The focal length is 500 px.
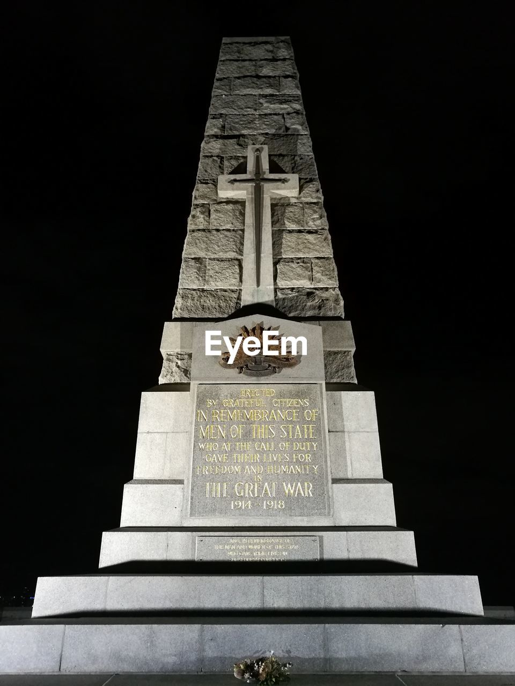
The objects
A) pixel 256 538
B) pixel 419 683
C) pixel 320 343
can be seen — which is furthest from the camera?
pixel 320 343

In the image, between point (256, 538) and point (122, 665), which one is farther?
point (256, 538)

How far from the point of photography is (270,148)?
32.2ft

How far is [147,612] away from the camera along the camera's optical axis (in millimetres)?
5441

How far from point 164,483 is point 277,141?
6912mm

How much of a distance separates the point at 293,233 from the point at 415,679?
6922 millimetres

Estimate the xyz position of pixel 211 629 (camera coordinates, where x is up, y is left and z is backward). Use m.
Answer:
(-2.78, 0.45, -4.82)

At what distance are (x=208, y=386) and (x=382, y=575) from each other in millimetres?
3329

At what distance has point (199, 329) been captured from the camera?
7.70 m

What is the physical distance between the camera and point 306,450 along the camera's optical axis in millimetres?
6734

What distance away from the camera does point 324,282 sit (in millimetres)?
8742

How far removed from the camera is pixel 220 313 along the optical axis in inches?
335

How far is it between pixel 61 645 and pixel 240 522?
2403 mm

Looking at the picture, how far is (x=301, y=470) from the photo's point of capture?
21.8 ft

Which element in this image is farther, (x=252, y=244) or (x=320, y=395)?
(x=252, y=244)

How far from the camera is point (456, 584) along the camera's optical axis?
221 inches

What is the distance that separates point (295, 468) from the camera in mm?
6648

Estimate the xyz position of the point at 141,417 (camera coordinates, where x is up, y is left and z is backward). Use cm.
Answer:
(-111, 172, -733)

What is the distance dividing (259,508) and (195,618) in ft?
5.34

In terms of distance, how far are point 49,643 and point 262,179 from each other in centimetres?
752

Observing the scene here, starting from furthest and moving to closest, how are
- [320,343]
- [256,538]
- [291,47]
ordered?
[291,47] > [320,343] > [256,538]

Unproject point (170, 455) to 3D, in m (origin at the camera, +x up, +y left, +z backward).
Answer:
(-1.61, 1.23, -7.06)

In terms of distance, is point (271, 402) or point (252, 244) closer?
point (271, 402)
